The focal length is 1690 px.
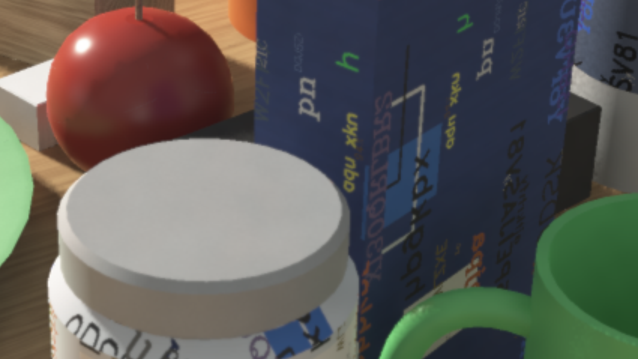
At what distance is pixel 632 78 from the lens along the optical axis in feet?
1.947

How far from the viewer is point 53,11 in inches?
26.28

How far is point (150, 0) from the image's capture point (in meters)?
0.690

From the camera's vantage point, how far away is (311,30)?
0.406m

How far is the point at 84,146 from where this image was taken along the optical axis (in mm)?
578

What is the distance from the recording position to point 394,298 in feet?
1.454

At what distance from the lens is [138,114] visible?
1.866 feet

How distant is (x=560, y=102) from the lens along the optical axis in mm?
481

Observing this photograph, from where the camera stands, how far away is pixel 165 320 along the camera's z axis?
35.6 cm
